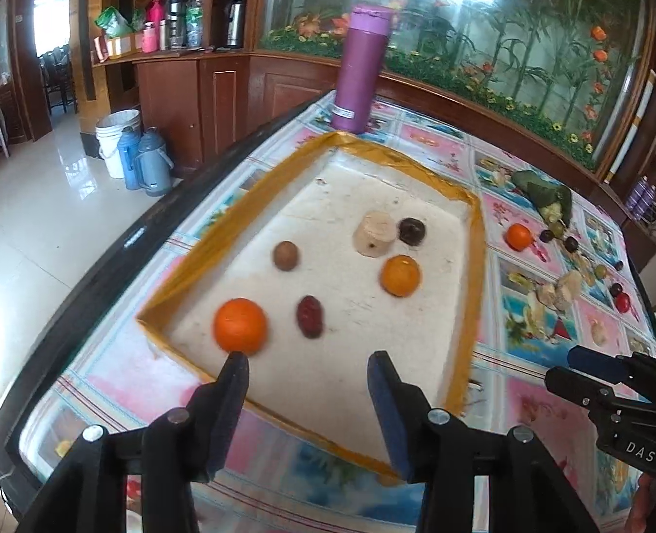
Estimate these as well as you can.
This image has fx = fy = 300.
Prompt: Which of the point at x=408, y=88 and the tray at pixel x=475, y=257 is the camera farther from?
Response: point at x=408, y=88

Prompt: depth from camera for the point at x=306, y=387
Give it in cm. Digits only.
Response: 17.3

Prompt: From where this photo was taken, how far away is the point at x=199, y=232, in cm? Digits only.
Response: 24.4

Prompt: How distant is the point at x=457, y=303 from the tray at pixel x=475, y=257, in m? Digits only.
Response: 0.046

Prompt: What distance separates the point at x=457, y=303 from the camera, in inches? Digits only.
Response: 9.4

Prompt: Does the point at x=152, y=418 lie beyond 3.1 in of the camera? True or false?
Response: true

